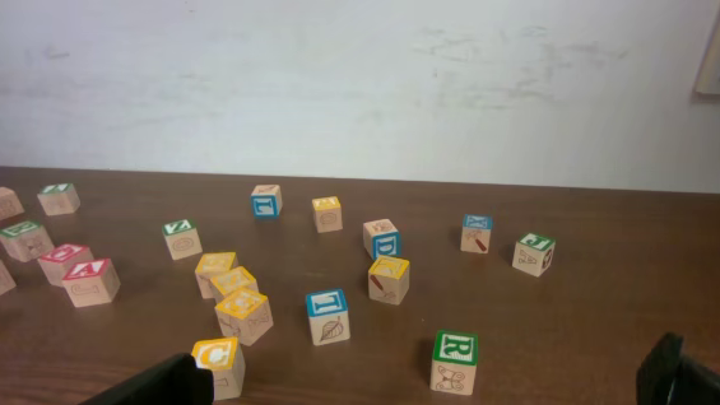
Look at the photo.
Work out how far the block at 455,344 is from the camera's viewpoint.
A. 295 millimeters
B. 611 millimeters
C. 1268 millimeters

A

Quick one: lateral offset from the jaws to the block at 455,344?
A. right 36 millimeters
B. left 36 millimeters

A

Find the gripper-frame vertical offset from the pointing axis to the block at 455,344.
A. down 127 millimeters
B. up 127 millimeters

A

